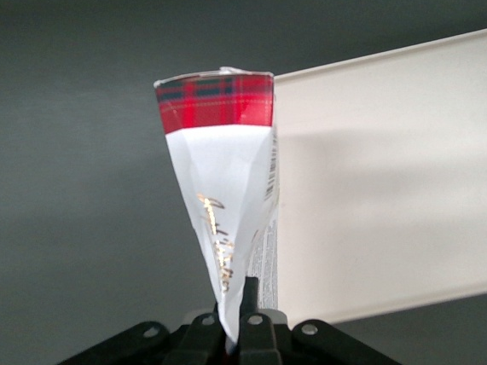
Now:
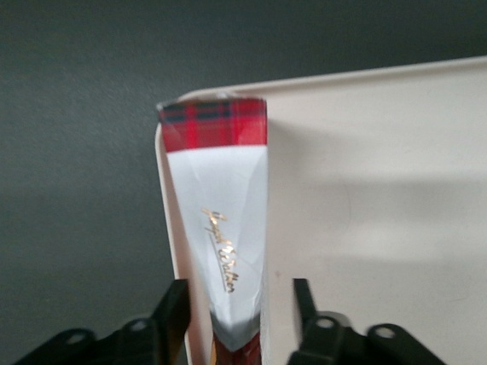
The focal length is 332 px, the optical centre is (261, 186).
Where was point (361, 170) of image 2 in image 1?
[329, 131]
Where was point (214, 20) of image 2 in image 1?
[223, 42]
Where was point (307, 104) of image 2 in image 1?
[290, 91]
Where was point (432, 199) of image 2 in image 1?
[379, 145]
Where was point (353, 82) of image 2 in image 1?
[318, 73]
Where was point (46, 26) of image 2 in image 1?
[115, 58]
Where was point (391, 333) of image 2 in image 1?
on the gripper
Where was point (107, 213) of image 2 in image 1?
[166, 176]
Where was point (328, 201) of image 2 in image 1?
[310, 153]
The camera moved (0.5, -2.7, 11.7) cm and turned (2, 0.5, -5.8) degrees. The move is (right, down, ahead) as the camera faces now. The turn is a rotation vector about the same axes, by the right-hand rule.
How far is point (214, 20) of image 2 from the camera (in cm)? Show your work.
Same point in image 1: (223, 42)
Lens distortion: small
Corrected for the turn = (223, 42) rotated by (-2, -0.5, 5.8) degrees = (235, 52)
Parallax in y = 52 - 20 = 32 px
Pixels from centre = 52 - 186 = -134 px
Depth = (focal length · move down - pixels from centre · move ahead) / parallax = (332 · (-2.7) - (-134) · 11.7) / 32 = (-896.4 - (-1567.8)) / 32 = 671.4 / 32 = 21.0 cm
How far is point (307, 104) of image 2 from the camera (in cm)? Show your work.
Same point in image 1: (290, 91)
Lens distortion: small
Corrected for the turn = (290, 91) rotated by (-2, -0.5, 5.8) degrees = (296, 107)
Parallax in x = 296 - 307 = -11 px
Pixels from centre = 296 - 261 = 35 px
Depth = (focal length · move right - pixels from centre · move ahead) / parallax = (332 · 0.5 - 35 · 11.7) / (-11) = (166 - 409.5) / (-11) = -243.5 / (-11) = 22.1 cm
